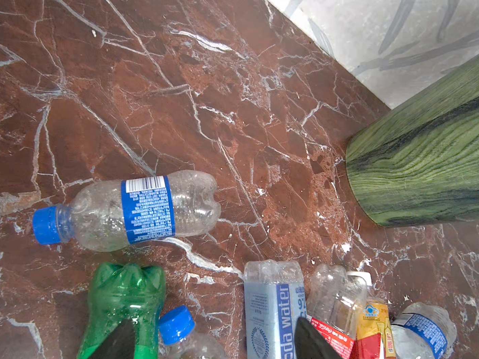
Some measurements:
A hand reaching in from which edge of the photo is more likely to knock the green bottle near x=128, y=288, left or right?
left
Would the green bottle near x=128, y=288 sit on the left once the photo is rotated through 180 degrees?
no
